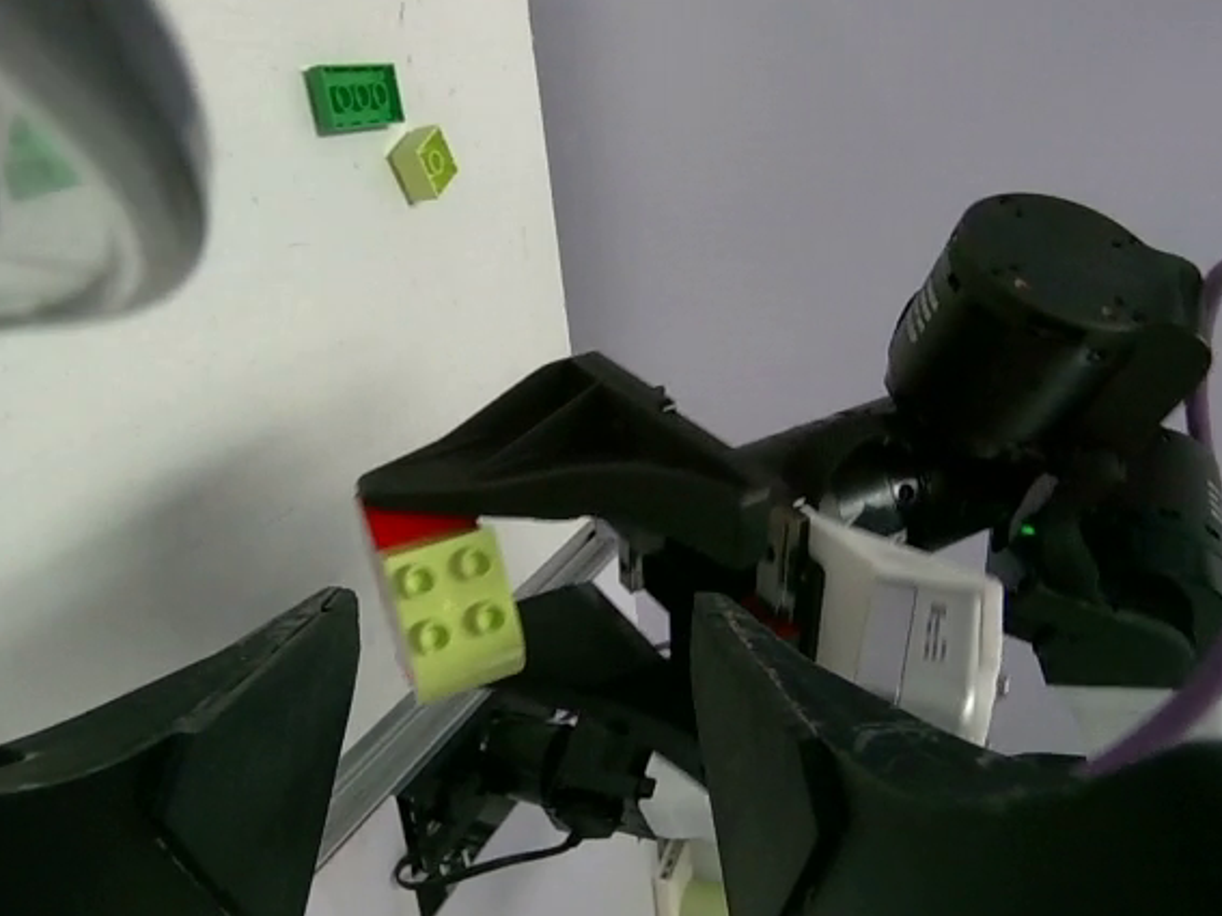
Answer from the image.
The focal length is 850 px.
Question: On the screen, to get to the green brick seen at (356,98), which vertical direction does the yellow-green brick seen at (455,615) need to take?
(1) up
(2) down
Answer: (1)

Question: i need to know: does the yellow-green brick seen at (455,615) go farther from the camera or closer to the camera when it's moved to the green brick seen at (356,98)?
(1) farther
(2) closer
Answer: (1)

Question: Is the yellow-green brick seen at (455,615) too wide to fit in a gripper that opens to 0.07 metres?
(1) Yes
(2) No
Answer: (2)

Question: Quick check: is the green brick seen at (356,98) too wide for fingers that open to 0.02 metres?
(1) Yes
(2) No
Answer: (1)

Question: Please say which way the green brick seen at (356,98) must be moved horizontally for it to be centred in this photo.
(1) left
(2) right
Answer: (2)

